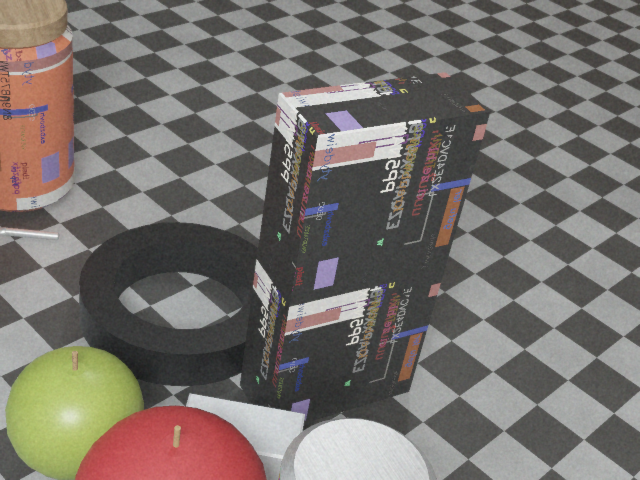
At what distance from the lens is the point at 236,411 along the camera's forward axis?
0.47 m

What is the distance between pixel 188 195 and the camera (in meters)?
0.65

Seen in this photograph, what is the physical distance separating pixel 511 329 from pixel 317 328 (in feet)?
0.58

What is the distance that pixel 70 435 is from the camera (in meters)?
0.42

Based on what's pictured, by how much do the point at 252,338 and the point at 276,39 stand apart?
436 mm

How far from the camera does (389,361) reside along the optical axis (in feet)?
1.65

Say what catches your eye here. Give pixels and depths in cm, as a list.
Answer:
- box (356, 239): 43.3 cm

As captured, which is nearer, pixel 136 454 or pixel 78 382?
pixel 136 454

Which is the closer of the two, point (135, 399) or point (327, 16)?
point (135, 399)

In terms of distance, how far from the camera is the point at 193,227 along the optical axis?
0.58m

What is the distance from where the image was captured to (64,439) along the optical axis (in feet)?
1.37

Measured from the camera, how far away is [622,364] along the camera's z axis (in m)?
0.58

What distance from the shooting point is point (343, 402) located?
50.7 centimetres

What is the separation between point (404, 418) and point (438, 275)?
0.290 ft

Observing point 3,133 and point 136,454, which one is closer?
point 136,454

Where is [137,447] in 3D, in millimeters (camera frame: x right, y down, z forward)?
(-73, 83, 380)

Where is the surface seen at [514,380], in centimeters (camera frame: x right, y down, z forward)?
(11.3, 8.1, 55.2)

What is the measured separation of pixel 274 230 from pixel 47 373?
4.75 inches
